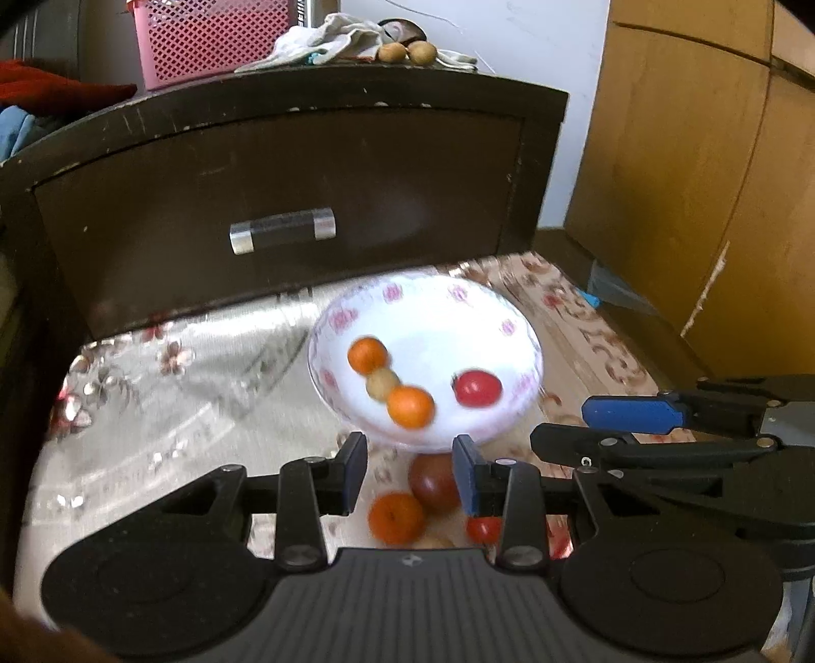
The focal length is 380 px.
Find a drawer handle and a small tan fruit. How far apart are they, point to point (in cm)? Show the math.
Drawer handle: at (283, 229), depth ≈ 29.2 cm
Small tan fruit: at (382, 383), depth ≈ 27.3 cm
Offset in the image plane ≈ 15.1 cm
Depth offset = 29.2 - 27.3 = 1.9 cm
Distance = √(offset in the image plane² + depth offset²) = √(15.1² + 1.9²) = 15.2 cm
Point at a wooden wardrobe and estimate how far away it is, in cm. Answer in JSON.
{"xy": [702, 178], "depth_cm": 50.0}
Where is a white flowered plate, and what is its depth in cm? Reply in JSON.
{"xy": [509, 413], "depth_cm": 25.9}
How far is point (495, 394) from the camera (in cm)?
27.7
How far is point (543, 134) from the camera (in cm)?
31.8
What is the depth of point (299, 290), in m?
0.356
